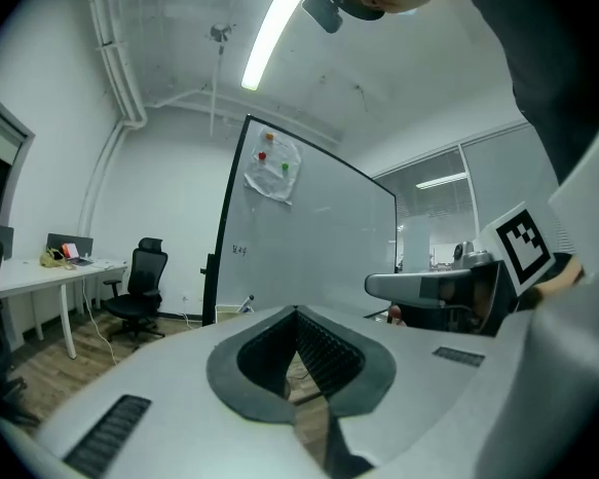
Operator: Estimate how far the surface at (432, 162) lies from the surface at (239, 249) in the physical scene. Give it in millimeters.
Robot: ~2225 mm
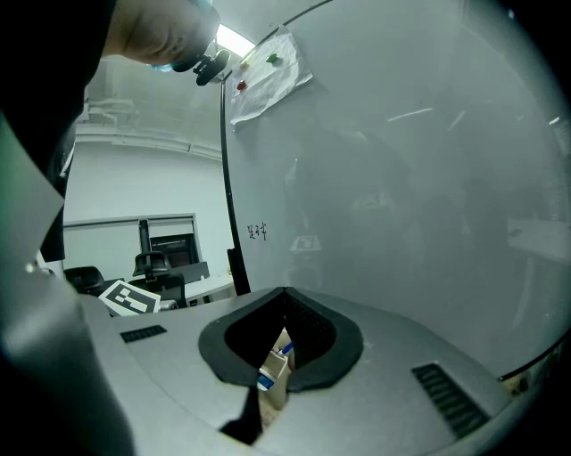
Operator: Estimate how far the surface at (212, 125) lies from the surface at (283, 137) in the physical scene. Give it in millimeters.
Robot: ~2879 mm
